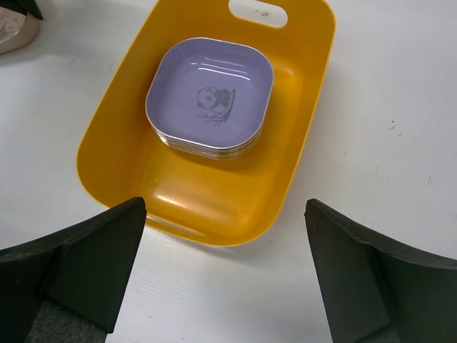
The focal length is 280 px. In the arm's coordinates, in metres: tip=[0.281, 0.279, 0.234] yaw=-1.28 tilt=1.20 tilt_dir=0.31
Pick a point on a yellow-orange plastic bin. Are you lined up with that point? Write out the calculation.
Yellow-orange plastic bin: at (300, 143)
Where the gripper would land if lowered vertically: (239, 238)
Gap right in the image ≈ 0.063 m
Gap up in the image ≈ 0.085 m
Image right, in the arm's axes = (cos(yaw), sin(yaw)) = (cos(-1.28), sin(-1.28)) = (0.287, -0.958)
Image up, in the arm's axes = (-sin(yaw), cos(yaw)) = (0.958, 0.287)
Move = gap right × image right + gap up × image up = 0.063 × (0.287, -0.958) + 0.085 × (0.958, 0.287) = (0.100, -0.036) m
Target = tip + move = (0.281, 0.279) + (0.100, -0.036) = (0.381, 0.243) m
Length of the move = √(0.100² + (-0.036)²) = 0.106 m
Lined up (within 0.02 m)? 0.106 ≥ 0.02, so no
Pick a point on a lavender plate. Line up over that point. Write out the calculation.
Lavender plate: at (211, 96)
Where the gripper would land if lowered vertically: (239, 238)
Gap right in the image ≈ -0.038 m
Gap up in the image ≈ 0.180 m
Image right, in the arm's axes = (cos(yaw), sin(yaw)) = (cos(-1.28), sin(-1.28)) = (0.287, -0.958)
Image up, in the arm's axes = (-sin(yaw), cos(yaw)) = (0.958, 0.287)
Move = gap right × image right + gap up × image up = -0.038 × (0.287, -0.958) + 0.180 × (0.958, 0.287) = (0.162, 0.088) m
Target = tip + move = (0.281, 0.279) + (0.162, 0.088) = (0.443, 0.367) m
Length of the move = √(0.162² + 0.088²) = 0.184 m
Lined up already (within 0.02 m)? 0.184 ≥ 0.02, so no
